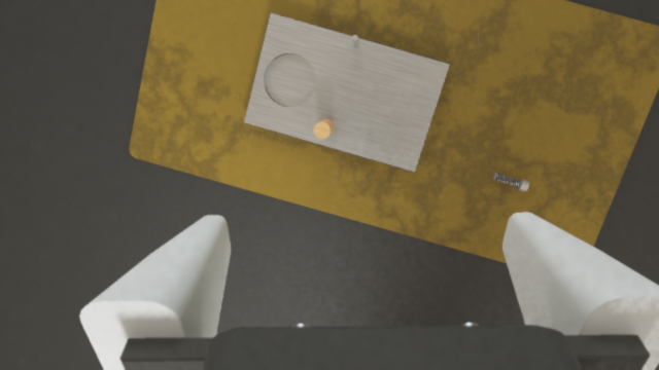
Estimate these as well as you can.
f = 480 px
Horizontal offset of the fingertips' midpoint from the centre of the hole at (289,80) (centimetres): 9.0
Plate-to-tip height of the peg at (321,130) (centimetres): 4.3
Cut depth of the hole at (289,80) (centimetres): 0.8
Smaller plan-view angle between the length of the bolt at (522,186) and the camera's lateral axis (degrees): 18
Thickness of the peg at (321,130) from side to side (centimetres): 1.5
